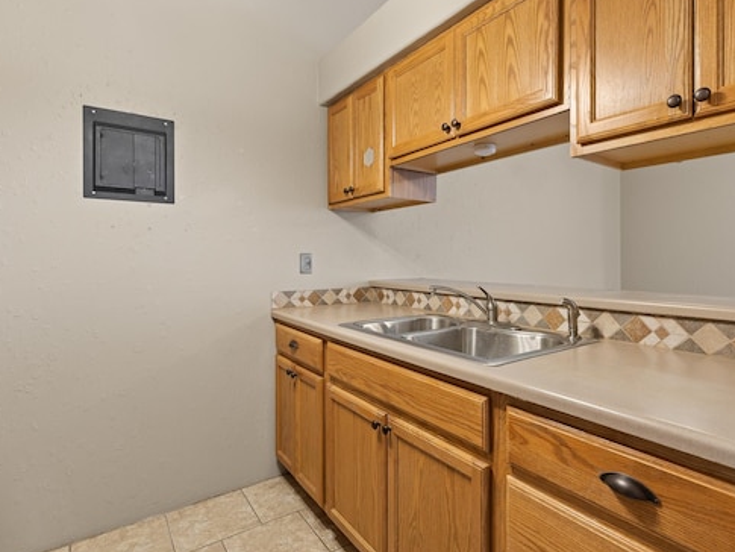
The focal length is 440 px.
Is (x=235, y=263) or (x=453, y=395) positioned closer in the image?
(x=453, y=395)

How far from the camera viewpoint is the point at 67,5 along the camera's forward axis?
1.86 m

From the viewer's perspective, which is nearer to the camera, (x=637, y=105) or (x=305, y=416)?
(x=637, y=105)

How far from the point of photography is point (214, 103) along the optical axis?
216 cm

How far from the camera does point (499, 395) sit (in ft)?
3.38

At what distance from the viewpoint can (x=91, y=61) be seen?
1.91 m

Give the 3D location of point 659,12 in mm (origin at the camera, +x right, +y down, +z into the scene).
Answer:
(714, -640, 1016)

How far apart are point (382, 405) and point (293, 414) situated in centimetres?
80

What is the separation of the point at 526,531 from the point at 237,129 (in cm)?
206

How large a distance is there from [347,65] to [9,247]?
63.1 inches

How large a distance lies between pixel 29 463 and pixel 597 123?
7.83 feet

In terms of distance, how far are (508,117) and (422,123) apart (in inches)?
17.7

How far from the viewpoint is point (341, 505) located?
1.69m

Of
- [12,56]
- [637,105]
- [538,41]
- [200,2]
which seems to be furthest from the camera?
[200,2]

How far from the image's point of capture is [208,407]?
7.19 feet

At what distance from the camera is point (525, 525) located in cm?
94

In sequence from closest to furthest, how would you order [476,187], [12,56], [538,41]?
1. [538,41]
2. [12,56]
3. [476,187]

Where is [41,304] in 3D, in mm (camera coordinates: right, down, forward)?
(-1281, 112, 1850)

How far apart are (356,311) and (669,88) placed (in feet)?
5.10

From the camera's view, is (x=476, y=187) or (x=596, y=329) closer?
(x=596, y=329)

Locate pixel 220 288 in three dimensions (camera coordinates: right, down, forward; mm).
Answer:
(-705, 63, 2201)

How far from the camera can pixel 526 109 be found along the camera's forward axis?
4.37ft

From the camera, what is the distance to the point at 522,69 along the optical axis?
4.37ft
